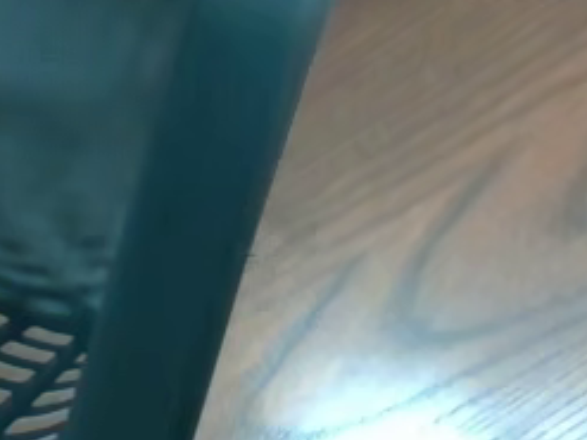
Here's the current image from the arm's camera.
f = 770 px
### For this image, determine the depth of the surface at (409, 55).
~372 millimeters

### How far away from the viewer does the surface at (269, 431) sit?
~376 millimeters

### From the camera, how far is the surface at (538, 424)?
~371 millimeters

